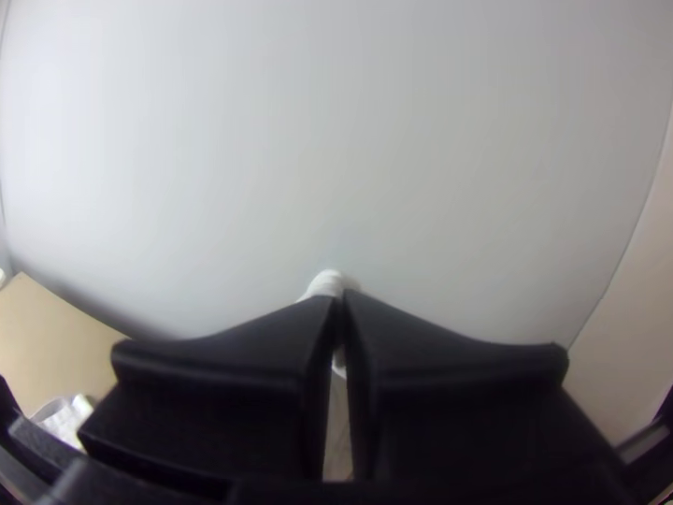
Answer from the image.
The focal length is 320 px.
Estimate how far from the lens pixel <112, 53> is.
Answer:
424 mm.
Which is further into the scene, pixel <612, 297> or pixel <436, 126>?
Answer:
Pixel <612, 297>.
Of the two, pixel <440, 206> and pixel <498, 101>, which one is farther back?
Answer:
Pixel <440, 206>.
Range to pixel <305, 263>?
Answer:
588 mm.
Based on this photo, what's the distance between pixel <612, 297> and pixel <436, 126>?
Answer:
636 mm.
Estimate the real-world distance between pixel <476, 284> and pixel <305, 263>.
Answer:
330 mm.
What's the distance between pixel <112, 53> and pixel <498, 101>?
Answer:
722 mm.
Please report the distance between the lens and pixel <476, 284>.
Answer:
581 mm.
